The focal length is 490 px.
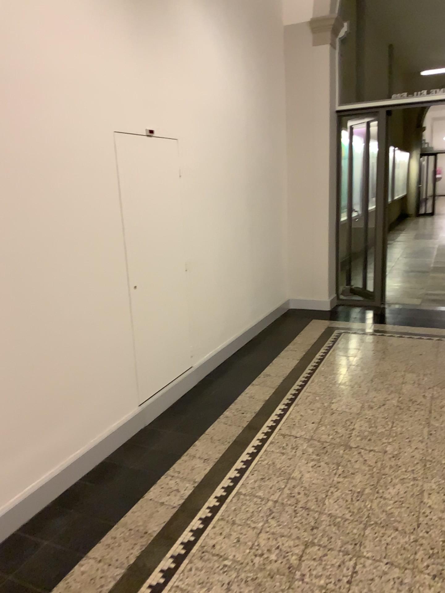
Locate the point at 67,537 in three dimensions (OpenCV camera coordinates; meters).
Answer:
(-0.65, 1.04, 2.07)

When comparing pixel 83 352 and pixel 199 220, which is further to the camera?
pixel 199 220

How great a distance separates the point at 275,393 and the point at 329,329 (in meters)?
1.60

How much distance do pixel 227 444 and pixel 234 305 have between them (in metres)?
1.71

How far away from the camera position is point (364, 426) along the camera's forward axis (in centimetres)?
290

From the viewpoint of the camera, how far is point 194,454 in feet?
8.80

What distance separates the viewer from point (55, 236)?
2.32m

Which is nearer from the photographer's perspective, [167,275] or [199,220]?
[167,275]

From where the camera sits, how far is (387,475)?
2414 millimetres

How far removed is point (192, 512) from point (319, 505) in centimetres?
58

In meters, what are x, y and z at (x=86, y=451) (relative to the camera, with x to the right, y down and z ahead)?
(-0.71, 0.85, 2.58)

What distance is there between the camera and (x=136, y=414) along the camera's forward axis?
301cm

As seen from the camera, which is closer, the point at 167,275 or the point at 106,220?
the point at 106,220

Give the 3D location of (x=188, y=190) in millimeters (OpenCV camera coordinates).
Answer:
(-239, -708, 3475)

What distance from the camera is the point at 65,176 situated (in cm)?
235

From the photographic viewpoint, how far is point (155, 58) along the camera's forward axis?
118 inches

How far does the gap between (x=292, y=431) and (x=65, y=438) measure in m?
1.28

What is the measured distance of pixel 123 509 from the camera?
223cm

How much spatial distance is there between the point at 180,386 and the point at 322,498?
1.42 m

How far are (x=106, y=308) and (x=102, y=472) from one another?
2.83 feet

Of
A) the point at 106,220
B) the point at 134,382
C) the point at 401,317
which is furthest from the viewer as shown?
the point at 401,317

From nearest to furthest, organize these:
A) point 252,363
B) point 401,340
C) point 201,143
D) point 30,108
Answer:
point 30,108
point 201,143
point 252,363
point 401,340

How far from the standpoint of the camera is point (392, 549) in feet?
6.36
